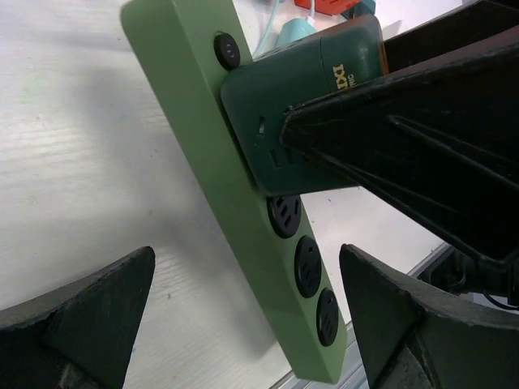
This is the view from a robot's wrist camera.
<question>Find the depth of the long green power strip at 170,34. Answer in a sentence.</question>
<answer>Its depth is about 116 mm.</answer>
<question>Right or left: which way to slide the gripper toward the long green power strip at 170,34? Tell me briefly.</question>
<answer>Left, I think.</answer>
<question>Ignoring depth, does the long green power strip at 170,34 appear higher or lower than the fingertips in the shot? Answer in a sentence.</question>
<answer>In the shot, the long green power strip at 170,34 appears higher than the fingertips.</answer>
